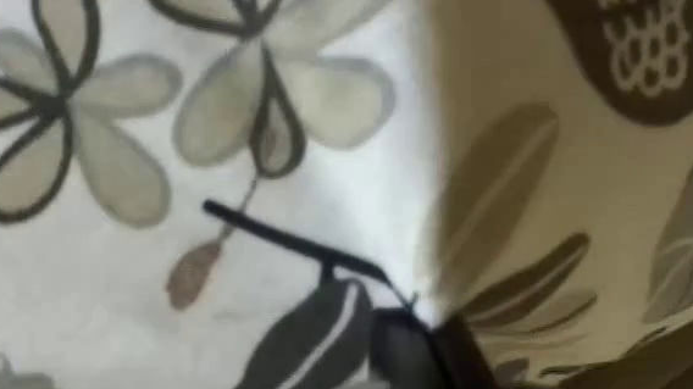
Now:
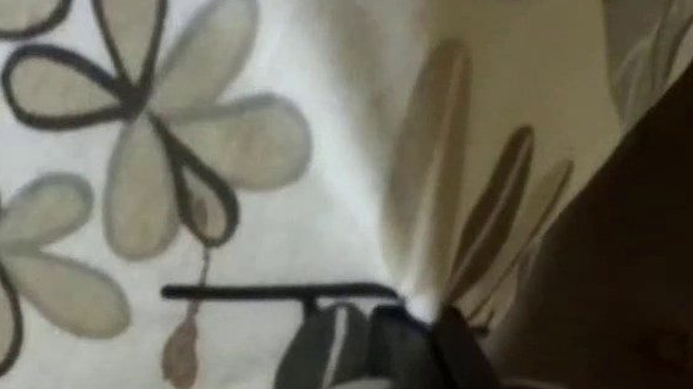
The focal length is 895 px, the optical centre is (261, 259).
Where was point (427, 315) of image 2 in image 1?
moved
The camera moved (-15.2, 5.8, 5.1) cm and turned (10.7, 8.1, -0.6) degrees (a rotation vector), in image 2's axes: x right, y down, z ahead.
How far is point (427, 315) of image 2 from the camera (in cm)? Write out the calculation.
In image 1: it moved, so can't triangulate
Depth: about 14.9 cm
